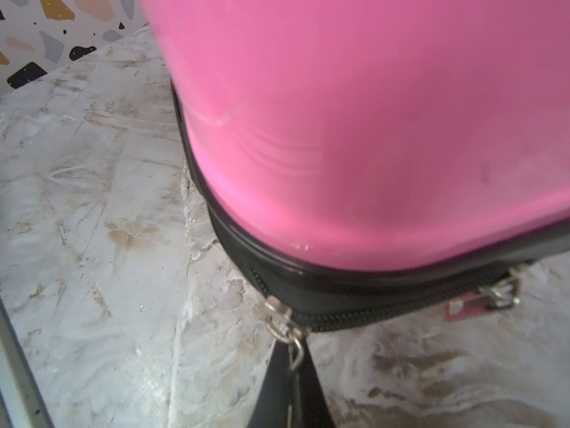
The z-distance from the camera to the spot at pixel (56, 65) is 470 mm.
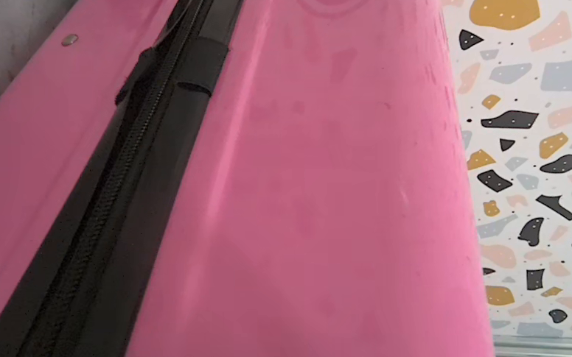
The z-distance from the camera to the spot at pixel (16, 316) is 144 mm.
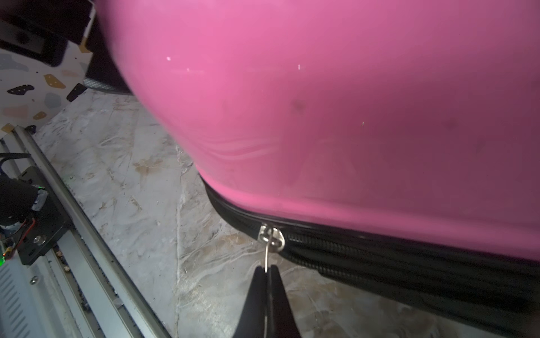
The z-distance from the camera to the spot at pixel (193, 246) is 234 mm.
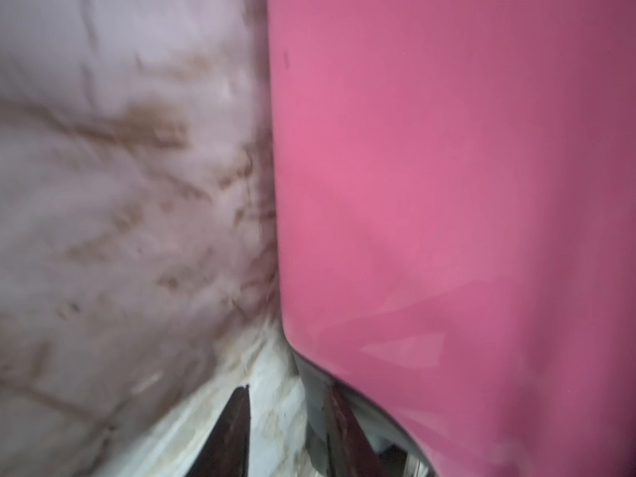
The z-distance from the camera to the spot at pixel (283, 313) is 113 mm.
